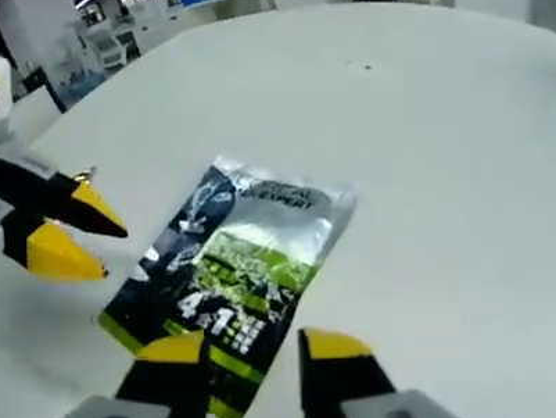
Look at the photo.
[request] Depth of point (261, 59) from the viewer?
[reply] I'd estimate 16.6 inches.
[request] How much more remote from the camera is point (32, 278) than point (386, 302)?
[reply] By about 2.4 inches.
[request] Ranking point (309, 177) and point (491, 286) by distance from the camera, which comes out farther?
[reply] Point (309, 177) is further away.
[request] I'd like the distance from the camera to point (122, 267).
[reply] Close to 7.4 inches.
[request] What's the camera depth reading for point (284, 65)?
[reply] 14.8 inches from the camera.
